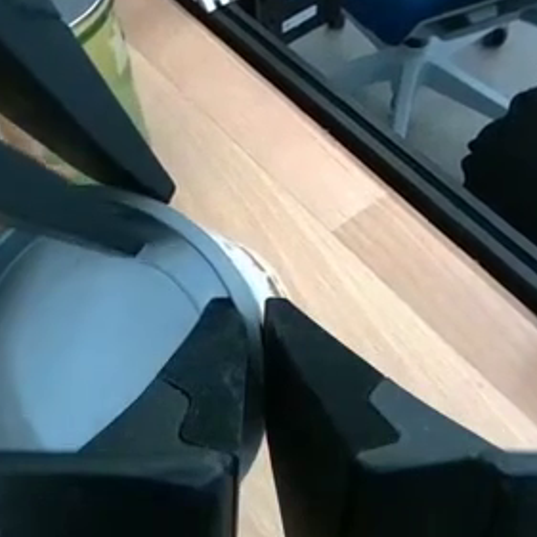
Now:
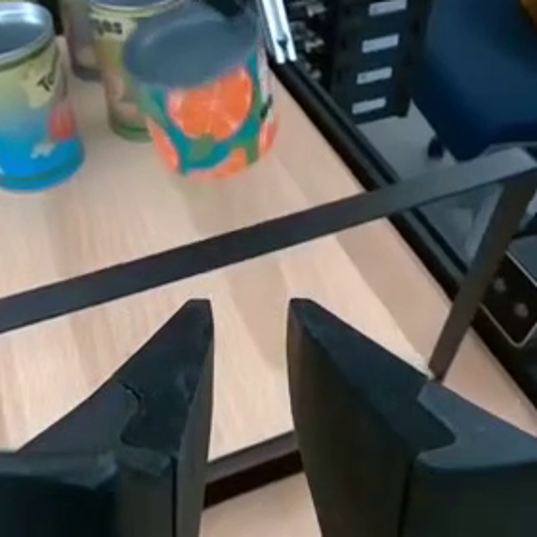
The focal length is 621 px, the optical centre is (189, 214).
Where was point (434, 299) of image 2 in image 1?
[518, 321]
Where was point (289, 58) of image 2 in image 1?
[219, 1]
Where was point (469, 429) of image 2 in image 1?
on the gripper
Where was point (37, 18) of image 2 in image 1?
out of view
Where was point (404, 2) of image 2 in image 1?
out of view
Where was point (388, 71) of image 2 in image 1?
out of view
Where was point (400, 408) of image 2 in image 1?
on the gripper
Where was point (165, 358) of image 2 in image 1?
on the gripper
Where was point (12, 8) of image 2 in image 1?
out of view
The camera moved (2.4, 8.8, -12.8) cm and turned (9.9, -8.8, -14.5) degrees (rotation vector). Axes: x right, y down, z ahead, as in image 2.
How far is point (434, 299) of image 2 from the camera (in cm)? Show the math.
Same point in image 1: (518, 321)
Lens distortion: small
Without the rotation = (518, 321) rotated by (-9.9, 8.8, 14.5) degrees = (617, 560)
Disparity in y = 560 - 299 = 261 px
Pixels from centre = 560 - 214 = 346 px
Depth = (focal length * move down - pixels from centre * move ahead) / disparity = (621 * 8.8 - 346 * (-12.8)) / 261 = (5464.8 - (-4428.8)) / 261 = 9893.6 / 261 = 37.9 cm
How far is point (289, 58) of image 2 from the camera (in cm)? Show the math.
Same point in image 1: (219, 1)
Lens distortion: small
Without the rotation = (219, 1) rotated by (-9.9, 8.8, 14.5) degrees = (351, 136)
Disparity in y = 136 - 58 = 78 px
Pixels from centre = 136 - 214 = -78 px
Depth = (focal length * move down - pixels from centre * move ahead) / disparity = (621 * 8.8 - (-78) * (-12.8)) / 78 = (5464.8 - 998.4) / 78 = 4466.4 / 78 = 57.3 cm
